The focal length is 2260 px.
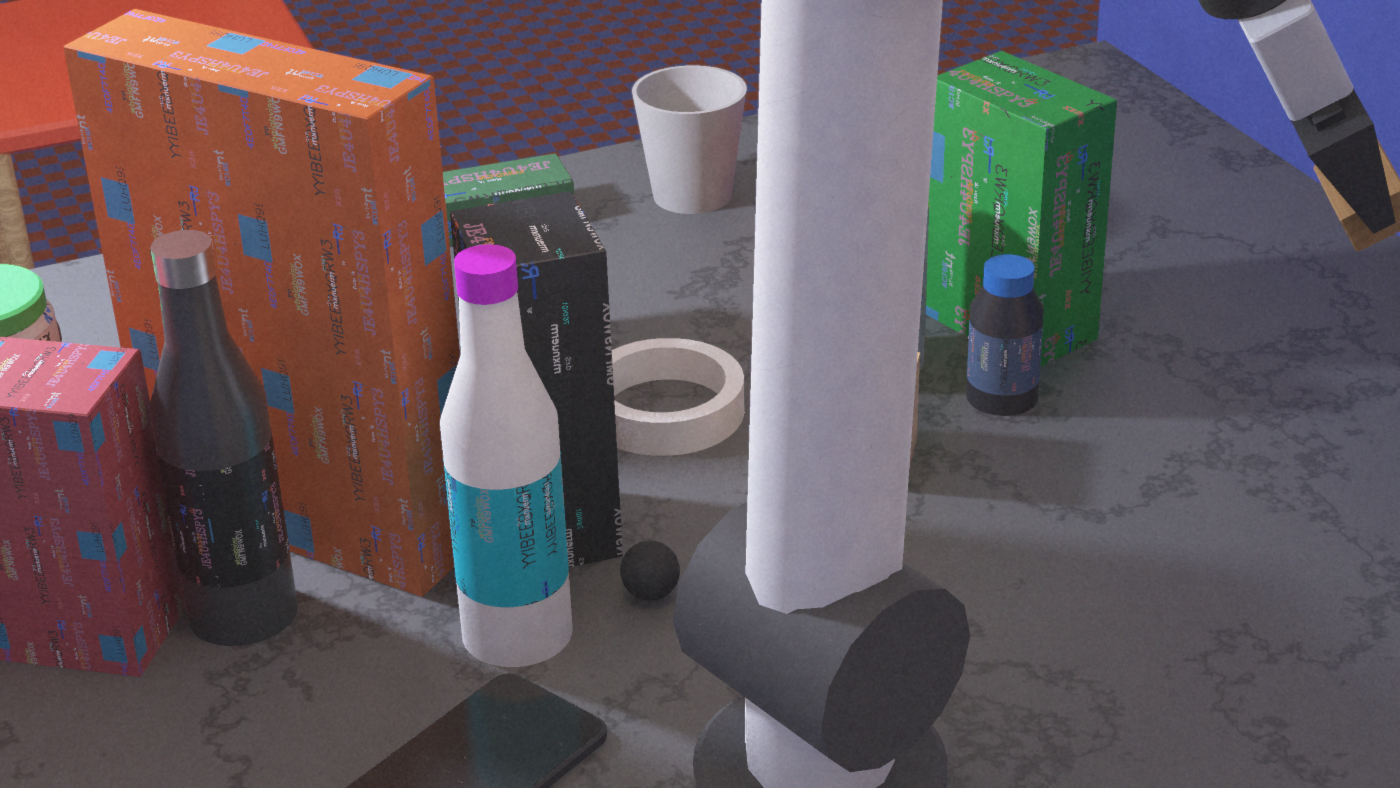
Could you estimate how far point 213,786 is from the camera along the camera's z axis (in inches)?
44.35

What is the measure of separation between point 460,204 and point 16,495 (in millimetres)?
503

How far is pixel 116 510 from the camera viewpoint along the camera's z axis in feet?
3.780

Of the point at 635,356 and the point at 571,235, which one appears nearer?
the point at 571,235

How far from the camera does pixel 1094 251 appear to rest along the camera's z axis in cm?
142.5

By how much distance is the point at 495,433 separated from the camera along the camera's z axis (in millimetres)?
1124

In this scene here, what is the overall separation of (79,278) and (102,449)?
18.61 inches

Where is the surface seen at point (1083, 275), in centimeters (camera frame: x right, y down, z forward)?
(24.3, -7.5, 142.8)

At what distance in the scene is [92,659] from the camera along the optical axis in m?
1.200

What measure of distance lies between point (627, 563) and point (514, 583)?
0.083m

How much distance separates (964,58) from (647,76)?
2.354 m

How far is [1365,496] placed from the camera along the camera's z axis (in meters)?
1.312

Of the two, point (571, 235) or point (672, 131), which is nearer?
point (571, 235)

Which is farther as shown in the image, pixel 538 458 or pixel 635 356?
pixel 635 356

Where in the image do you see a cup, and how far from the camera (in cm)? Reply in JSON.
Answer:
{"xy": [690, 140], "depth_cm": 158.7}

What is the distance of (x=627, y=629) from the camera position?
122.4cm

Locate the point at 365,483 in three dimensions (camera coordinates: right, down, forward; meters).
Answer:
(-0.182, 0.049, 1.229)

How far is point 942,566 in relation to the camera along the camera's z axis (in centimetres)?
126.5
